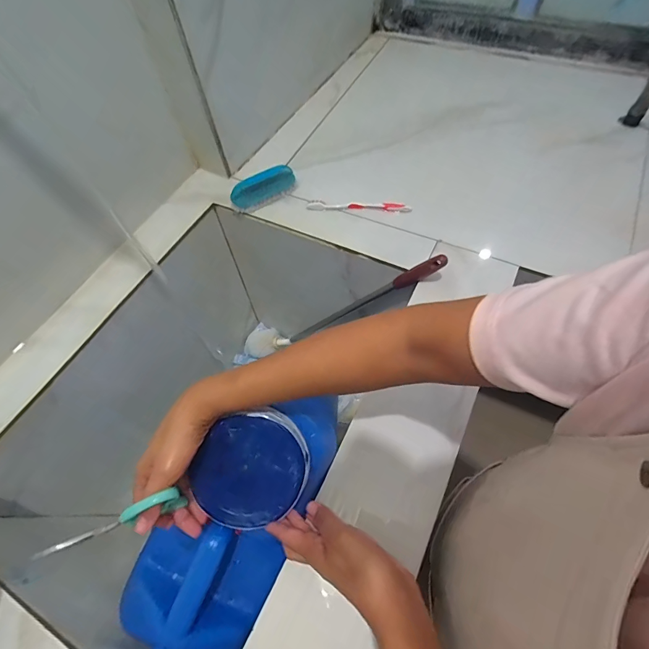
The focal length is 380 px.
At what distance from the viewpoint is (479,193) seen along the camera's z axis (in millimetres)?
856

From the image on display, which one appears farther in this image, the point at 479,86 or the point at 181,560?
the point at 479,86

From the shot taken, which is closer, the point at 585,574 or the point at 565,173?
the point at 585,574

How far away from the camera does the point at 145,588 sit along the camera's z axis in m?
0.429

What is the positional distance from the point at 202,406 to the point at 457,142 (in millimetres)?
732

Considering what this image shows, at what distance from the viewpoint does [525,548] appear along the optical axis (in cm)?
25.4

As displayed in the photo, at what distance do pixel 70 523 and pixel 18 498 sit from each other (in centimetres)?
10.6

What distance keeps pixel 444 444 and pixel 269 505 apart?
219mm

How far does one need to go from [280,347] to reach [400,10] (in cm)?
85.1

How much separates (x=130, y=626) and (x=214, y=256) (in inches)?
27.25

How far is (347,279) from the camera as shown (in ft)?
2.231

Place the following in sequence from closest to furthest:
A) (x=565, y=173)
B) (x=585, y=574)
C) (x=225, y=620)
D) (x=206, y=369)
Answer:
(x=585, y=574) < (x=225, y=620) < (x=206, y=369) < (x=565, y=173)

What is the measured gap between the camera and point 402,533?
0.441 metres

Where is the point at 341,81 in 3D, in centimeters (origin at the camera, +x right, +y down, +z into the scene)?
(3.8, -54.9, 86.1)

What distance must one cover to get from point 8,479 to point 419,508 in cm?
56.2

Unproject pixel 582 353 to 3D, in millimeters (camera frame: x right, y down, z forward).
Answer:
(147, 17, 217)

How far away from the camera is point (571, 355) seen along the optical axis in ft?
0.728

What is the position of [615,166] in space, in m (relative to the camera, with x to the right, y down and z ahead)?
(0.579, -0.314, 0.754)

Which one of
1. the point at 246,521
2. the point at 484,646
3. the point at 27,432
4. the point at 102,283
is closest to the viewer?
the point at 484,646

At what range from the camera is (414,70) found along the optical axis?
3.328ft

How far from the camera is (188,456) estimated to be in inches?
13.60

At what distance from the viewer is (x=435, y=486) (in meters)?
0.451

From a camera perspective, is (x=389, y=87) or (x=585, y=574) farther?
(x=389, y=87)
